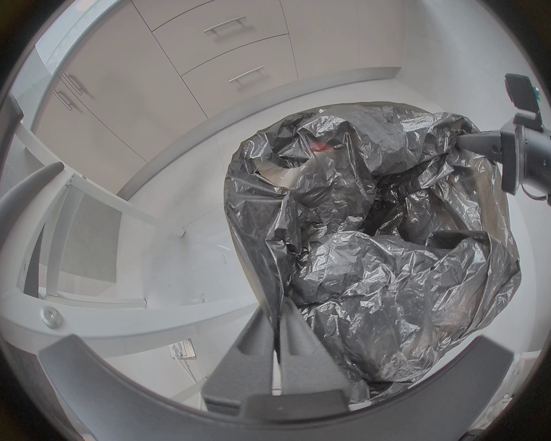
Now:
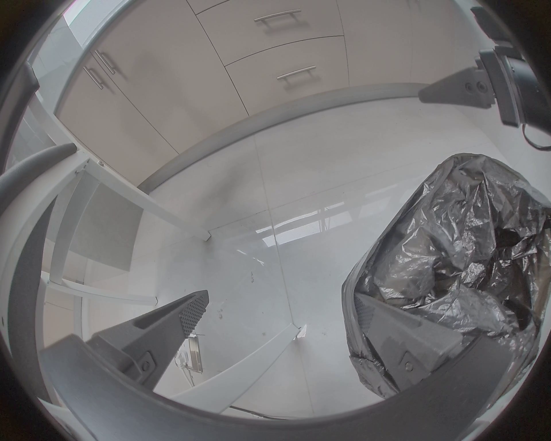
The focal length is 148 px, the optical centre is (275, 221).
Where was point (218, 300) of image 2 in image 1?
[199, 286]
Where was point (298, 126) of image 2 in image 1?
[255, 122]
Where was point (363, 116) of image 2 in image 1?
[314, 105]
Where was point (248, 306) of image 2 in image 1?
[225, 286]
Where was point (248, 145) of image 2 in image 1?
[210, 146]
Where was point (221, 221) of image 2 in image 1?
[193, 217]
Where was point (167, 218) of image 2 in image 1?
[144, 218]
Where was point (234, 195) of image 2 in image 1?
[202, 192]
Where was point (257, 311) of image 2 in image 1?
[232, 288]
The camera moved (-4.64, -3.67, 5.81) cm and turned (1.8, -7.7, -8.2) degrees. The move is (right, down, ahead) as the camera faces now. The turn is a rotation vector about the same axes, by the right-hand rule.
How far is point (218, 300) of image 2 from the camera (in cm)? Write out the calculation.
Same point in image 1: (199, 286)
Lens distortion: too large to triangulate
Depth ~ 36.0 cm
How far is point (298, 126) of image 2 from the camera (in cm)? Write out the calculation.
Same point in image 1: (255, 122)
Lens distortion: too large to triangulate
Depth ~ 58.5 cm
